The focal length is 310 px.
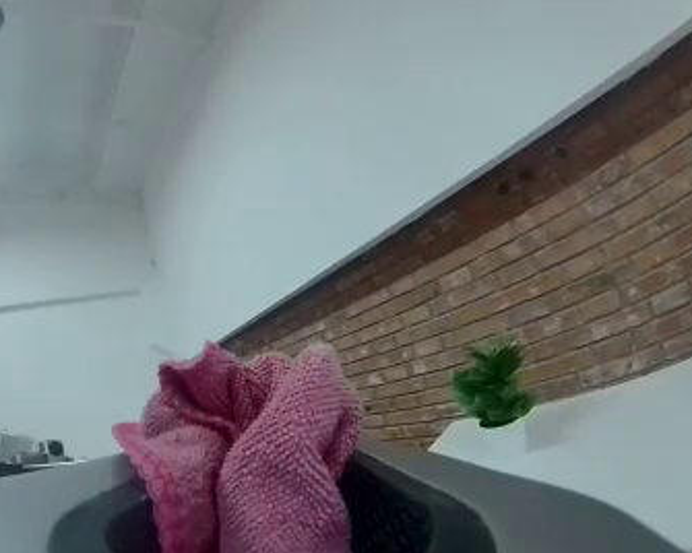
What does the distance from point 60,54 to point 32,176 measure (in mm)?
1231

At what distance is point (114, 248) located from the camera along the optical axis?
226.3 cm

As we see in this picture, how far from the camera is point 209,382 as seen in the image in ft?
0.301

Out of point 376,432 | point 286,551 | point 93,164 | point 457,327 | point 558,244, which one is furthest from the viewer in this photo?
point 93,164

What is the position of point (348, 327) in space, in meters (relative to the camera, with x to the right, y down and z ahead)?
(0.012, 0.221, 1.369)

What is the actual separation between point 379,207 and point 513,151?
436 millimetres

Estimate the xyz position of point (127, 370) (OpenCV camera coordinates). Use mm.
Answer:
(-1689, 751, 1993)

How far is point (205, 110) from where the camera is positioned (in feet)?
5.445

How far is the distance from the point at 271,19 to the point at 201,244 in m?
1.352

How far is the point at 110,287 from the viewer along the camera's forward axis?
2.124 metres

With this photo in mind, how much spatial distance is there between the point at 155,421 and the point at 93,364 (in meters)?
2.605

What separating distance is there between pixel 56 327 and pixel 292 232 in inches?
81.23

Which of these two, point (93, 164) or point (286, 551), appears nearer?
point (286, 551)

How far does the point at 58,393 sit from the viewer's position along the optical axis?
5.135ft

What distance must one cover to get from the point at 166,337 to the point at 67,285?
95.0cm

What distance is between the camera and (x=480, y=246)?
3.272 feet

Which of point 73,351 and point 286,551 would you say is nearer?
point 286,551

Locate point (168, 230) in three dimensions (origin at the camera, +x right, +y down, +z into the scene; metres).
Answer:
(-1.392, -0.385, 2.196)

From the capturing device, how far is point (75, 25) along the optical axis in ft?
3.457

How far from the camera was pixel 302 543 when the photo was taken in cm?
6.7

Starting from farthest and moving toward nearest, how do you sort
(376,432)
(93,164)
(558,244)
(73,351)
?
(93,164) > (73,351) > (376,432) > (558,244)

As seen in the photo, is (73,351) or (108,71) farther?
(73,351)

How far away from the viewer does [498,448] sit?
27.57 inches
